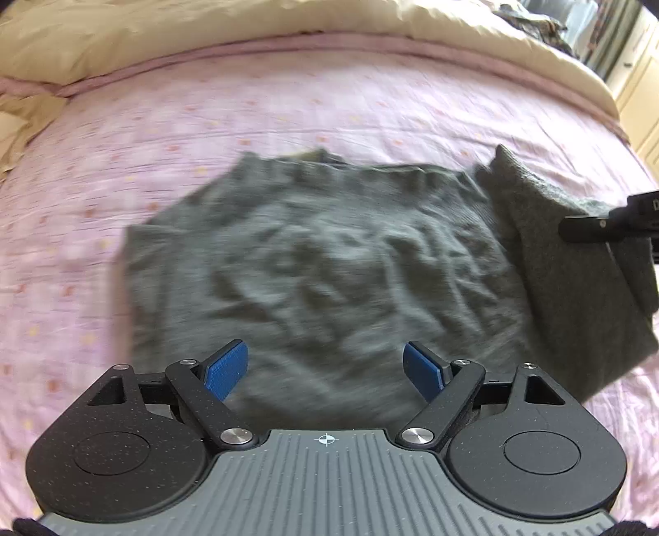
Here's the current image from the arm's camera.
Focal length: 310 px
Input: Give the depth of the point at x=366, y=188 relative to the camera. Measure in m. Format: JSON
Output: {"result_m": 0.263}
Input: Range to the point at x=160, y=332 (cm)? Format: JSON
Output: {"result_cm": 18.8}
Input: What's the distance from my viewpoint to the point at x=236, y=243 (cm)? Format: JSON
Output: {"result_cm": 22.6}
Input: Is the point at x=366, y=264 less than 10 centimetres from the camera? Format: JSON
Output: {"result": false}
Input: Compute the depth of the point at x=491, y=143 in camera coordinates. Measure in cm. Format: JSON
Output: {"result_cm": 33.2}
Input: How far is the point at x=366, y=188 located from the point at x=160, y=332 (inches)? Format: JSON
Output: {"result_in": 8.1}
